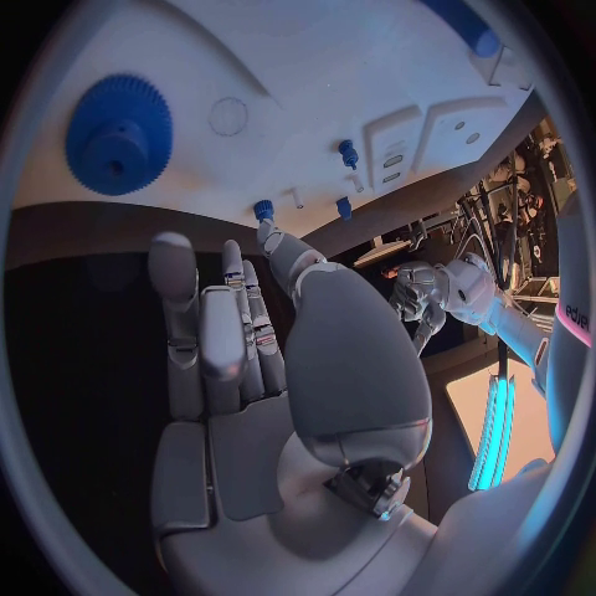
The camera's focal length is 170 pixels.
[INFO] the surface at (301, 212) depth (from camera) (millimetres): 227
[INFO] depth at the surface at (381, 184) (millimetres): 191
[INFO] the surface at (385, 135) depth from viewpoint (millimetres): 104
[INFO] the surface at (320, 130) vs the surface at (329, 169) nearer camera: surface at (320, 130)
